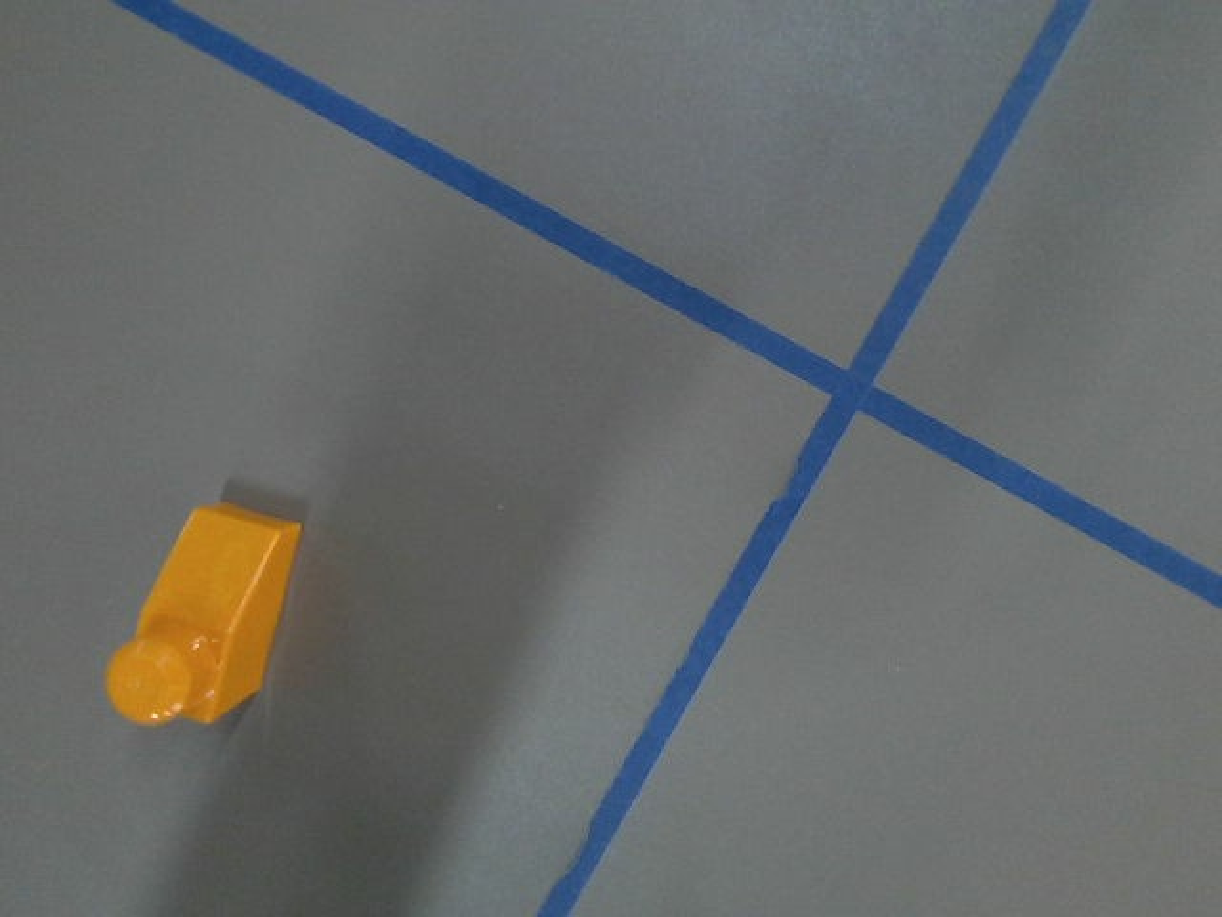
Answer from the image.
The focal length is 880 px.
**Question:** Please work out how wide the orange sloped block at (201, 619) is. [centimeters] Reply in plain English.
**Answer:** The real width of the orange sloped block at (201, 619) is roughly 4.6 centimeters.

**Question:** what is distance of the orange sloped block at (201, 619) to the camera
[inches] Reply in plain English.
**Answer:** From the viewpoint of this photo, the orange sloped block at (201, 619) is 11.3 inches away.

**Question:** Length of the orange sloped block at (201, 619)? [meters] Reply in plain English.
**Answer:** Measured along its longest side, the orange sloped block at (201, 619) is about 0.074 meters.

